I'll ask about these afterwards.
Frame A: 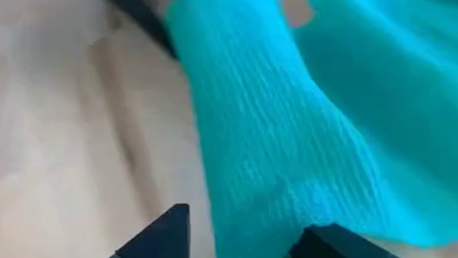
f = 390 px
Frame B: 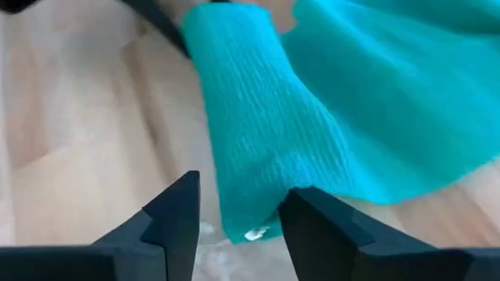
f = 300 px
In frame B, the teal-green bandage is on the right.
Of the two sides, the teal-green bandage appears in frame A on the right.
